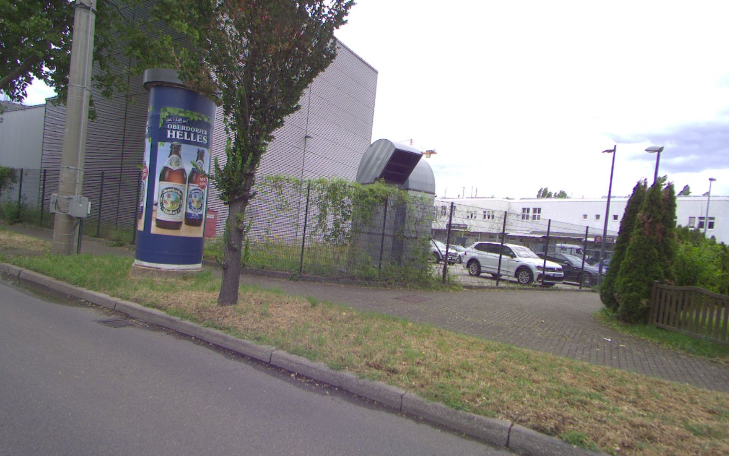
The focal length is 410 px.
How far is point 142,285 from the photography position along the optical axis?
25.1 feet

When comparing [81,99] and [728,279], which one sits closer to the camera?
[81,99]

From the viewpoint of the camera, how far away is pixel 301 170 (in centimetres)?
2363

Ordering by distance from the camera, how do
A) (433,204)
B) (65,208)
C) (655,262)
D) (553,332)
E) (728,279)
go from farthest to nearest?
(728,279) > (433,204) > (65,208) > (655,262) > (553,332)

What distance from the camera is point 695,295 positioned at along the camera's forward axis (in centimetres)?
841

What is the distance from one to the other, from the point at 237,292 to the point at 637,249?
29.6 feet

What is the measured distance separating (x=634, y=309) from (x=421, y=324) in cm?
601

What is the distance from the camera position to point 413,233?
488 inches

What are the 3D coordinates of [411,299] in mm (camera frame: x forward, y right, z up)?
(10259, 1154, -1728)

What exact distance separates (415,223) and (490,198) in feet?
233

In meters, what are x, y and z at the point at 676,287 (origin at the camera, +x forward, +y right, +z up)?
(9.52, 7.14, -1.32)

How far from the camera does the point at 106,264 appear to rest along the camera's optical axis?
9.65 meters

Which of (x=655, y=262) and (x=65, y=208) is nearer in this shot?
(x=655, y=262)

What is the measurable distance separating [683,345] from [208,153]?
10.3m

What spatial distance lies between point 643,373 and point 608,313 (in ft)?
18.3

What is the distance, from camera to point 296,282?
11142 millimetres

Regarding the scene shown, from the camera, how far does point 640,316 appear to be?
375 inches

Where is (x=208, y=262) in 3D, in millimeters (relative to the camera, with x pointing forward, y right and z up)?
(12270, -4668, -997)

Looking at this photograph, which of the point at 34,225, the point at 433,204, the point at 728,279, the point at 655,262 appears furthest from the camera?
the point at 34,225

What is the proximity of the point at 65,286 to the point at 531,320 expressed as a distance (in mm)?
9594

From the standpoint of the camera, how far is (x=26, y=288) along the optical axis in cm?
869

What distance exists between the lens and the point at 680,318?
8.66 metres

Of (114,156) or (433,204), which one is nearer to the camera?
(433,204)
